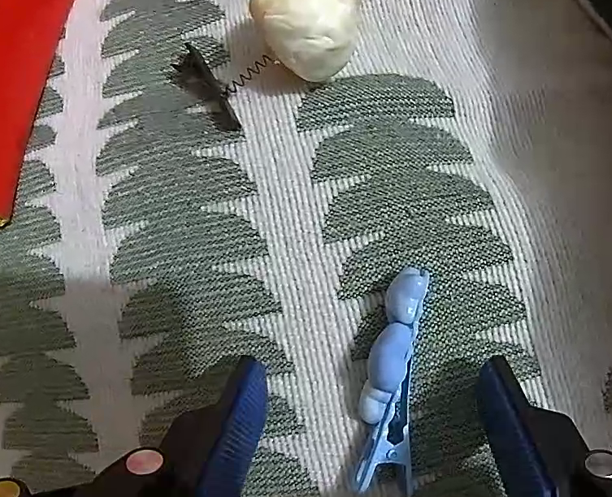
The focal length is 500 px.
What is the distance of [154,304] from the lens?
0.136 m

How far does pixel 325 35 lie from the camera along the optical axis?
0.395ft

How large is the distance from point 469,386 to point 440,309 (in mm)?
21

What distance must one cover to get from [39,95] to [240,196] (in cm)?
9.1

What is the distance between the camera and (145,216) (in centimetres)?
14.1

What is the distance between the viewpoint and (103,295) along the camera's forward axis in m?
0.139

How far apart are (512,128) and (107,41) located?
14.3 centimetres

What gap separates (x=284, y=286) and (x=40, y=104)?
0.115 meters

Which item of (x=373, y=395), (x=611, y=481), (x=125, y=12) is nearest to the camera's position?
(x=611, y=481)

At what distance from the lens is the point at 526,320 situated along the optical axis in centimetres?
12.4

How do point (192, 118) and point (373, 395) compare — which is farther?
point (192, 118)

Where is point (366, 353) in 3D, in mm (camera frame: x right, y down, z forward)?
(15, 27, 125)

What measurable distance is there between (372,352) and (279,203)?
0.158 ft

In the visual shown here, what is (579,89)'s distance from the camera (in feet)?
0.465

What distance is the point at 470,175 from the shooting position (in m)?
0.136

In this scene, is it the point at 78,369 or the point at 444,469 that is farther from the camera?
the point at 78,369

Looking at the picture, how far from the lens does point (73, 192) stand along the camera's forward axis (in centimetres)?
14.7

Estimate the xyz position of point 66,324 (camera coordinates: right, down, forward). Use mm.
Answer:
(-74, 23, 141)

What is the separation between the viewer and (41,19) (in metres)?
0.151

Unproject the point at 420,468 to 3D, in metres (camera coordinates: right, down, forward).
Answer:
(0.028, 0.056, 0.117)

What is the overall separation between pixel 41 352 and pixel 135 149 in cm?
7.0

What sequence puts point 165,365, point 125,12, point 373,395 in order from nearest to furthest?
point 373,395 → point 165,365 → point 125,12

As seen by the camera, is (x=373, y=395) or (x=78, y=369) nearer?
(x=373, y=395)
